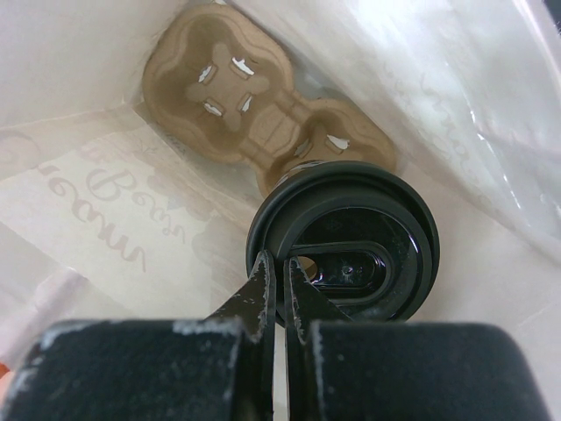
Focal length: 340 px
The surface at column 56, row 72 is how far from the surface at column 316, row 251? 160 millimetres.
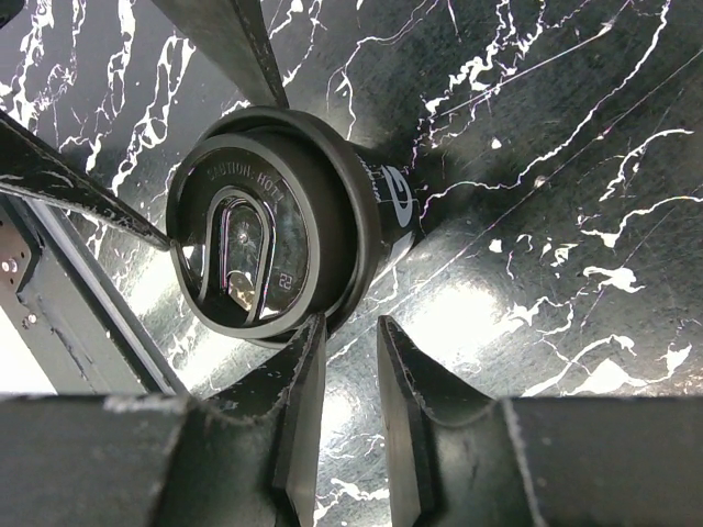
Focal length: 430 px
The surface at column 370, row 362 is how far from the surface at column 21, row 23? 389 millimetres.
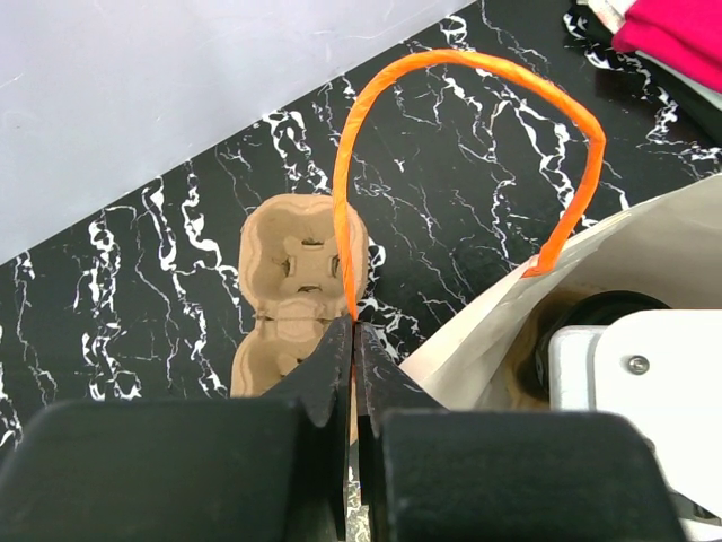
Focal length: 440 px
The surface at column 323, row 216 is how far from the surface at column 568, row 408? 291 millimetres.
